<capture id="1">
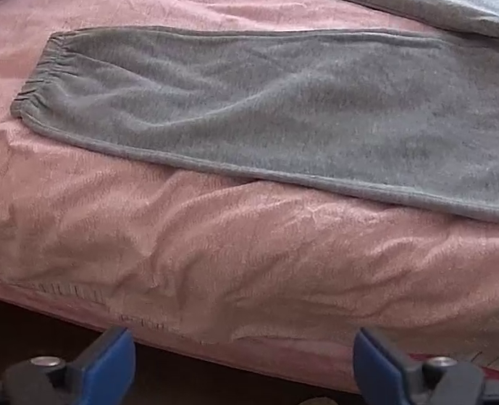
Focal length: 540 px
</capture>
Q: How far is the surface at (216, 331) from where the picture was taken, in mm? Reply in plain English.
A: It's about 564 mm away.
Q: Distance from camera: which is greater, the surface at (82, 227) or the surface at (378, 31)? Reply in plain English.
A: The surface at (378, 31) is further.
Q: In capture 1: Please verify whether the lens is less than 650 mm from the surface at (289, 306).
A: Yes.
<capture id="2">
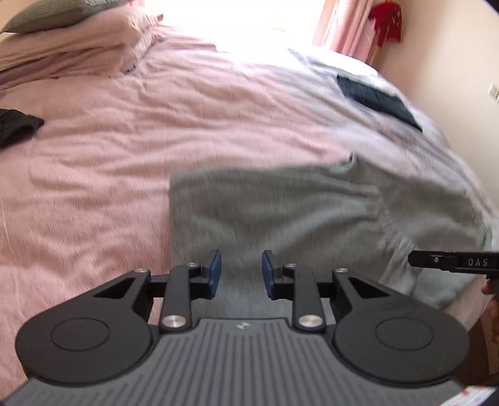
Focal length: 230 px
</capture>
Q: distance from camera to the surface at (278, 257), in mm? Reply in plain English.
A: Roughly 213 mm from the viewpoint.
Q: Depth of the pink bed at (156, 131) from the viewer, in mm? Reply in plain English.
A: Close to 359 mm.
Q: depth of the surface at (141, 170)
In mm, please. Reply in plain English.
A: I'd estimate 280 mm.
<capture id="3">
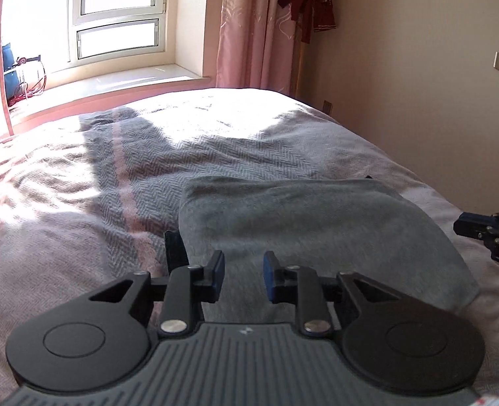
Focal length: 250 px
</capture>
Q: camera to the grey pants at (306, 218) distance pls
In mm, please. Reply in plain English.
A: I'd say 251 mm.
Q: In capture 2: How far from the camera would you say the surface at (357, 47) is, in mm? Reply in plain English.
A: It's roughly 1501 mm from the lens.
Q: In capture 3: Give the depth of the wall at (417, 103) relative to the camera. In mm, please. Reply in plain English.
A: Roughly 904 mm from the viewpoint.
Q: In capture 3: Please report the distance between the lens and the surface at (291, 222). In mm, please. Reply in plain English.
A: Somewhere near 248 mm.
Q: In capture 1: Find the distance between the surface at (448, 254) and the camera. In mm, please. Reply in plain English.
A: It's about 447 mm away.
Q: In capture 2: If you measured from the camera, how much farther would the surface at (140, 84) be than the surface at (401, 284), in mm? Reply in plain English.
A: The gap is 244 mm.
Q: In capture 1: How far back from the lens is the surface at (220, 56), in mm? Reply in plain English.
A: Estimated at 603 mm.
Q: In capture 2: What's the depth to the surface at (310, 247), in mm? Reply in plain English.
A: Estimated at 233 mm.
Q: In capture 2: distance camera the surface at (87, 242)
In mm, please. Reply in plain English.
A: The camera is 186 mm from the surface at (87, 242).
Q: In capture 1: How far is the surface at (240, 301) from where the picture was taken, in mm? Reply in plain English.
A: That's 514 mm.
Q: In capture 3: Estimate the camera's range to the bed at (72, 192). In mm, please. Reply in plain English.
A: It's roughly 350 mm from the lens.
